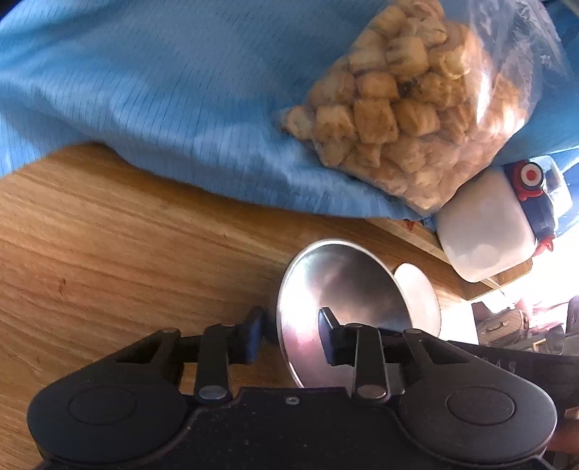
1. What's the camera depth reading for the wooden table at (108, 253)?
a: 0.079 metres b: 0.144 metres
b
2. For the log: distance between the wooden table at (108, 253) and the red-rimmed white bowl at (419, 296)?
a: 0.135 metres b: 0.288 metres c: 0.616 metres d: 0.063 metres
b
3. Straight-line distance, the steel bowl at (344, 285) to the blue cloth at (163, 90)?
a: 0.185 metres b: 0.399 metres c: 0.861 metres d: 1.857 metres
a
